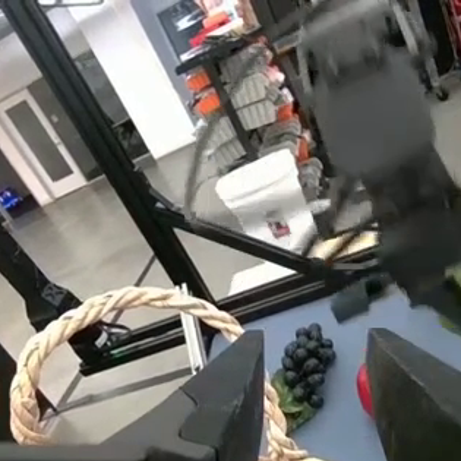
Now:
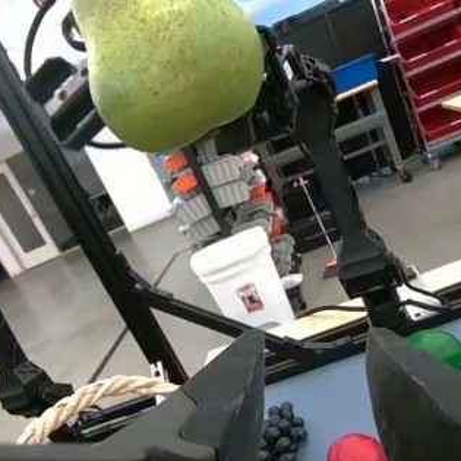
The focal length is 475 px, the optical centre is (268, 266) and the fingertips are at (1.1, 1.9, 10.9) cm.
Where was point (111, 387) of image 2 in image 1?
[122, 299]
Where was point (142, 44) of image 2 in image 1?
out of view
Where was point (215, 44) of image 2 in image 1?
out of view
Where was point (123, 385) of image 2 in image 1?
[135, 297]
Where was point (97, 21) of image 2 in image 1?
out of view
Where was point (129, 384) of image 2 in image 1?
[141, 296]
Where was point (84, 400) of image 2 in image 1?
[92, 312]
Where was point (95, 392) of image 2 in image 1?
[104, 304]
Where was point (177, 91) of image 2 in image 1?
out of view
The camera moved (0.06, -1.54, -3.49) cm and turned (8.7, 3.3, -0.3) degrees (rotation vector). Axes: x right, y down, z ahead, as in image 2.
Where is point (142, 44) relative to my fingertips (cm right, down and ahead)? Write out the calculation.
Same point in image 1: out of view, so can't triangulate
Estimated depth ≈ 18.8 cm
Right of the camera = (x − centre x) × depth / focal length = (142 − 268) × 18.8 / 475 = -5.0 cm
Down from the camera = (y − centre y) × depth / focal length = (44 − 266) × 18.8 / 475 = -8.8 cm
Offset = (right, down, depth) − fingertips = (-5.0, -8.8, 18.8) − (1.1, 1.9, 10.9) = (-6.1, -10.7, 7.9) cm
Is that point where the fingertips would close? no
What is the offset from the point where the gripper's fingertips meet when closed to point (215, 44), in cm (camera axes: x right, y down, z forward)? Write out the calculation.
Same point in image 1: out of view, so can't triangulate
Estimated depth ≈ 19.1 cm
Right of the camera = (x − centre x) × depth / focal length = (215 − 268) × 19.1 / 475 = -2.1 cm
Down from the camera = (y − centre y) × depth / focal length = (44 − 266) × 19.1 / 475 = -8.9 cm
Offset = (right, down, depth) − fingertips = (-2.1, -8.9, 19.1) − (1.1, 1.9, 10.9) = (-3.2, -10.8, 8.2) cm
Is that point where the fingertips would close? no
